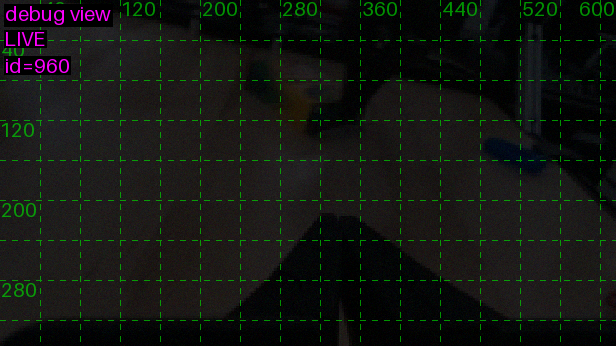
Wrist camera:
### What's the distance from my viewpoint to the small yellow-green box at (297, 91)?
36.3 centimetres

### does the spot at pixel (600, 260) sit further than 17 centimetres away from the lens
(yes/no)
Yes

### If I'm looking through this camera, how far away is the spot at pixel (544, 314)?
23.4 centimetres

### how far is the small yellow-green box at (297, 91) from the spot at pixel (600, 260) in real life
25.4 centimetres

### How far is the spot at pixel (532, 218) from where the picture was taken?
32.6 centimetres

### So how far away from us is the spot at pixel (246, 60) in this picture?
49.4 centimetres

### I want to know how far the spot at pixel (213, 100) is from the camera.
37.5 centimetres

